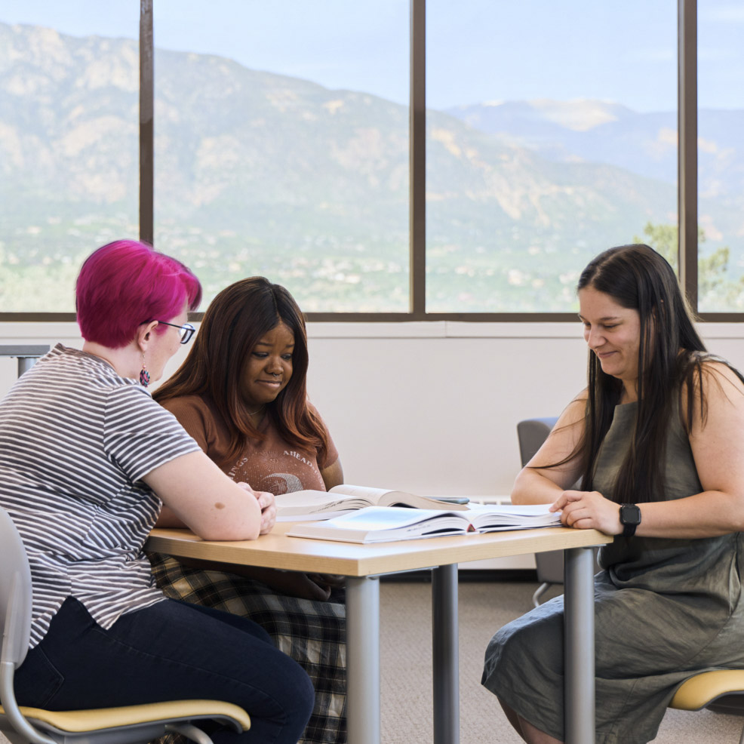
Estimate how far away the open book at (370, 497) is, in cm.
435.1
